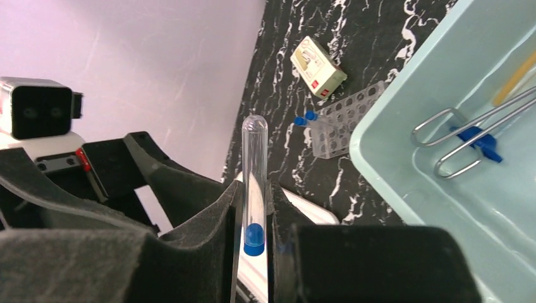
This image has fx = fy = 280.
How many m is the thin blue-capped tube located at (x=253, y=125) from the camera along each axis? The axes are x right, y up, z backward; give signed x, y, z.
(-0.007, 0.013, -0.130)
